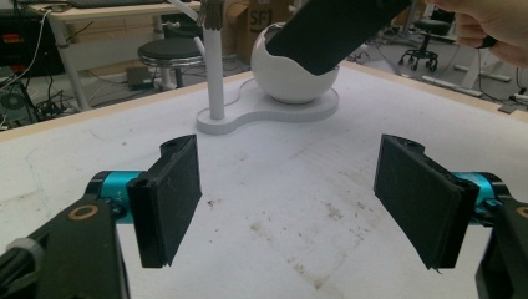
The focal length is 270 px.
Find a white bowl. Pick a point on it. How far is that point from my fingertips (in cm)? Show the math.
Where the fingertips would meet: pixel (287, 167), depth ≈ 11.4 cm
White bowl: pixel (293, 77), depth ≈ 37.0 cm
Forward = object depth − fingertip depth = 37.0 − 11.4 = 25.6 cm
Right of the fingertips ≈ 3.0 cm
Down from the fingertips ≈ -10.6 cm
Total distance = √(forward² + right² + down²) = √(25.6² + 3.0² + (-10.6)²) = 27.9 cm
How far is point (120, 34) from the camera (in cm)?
166.9
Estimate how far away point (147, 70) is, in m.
2.217
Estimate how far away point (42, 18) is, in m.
1.193
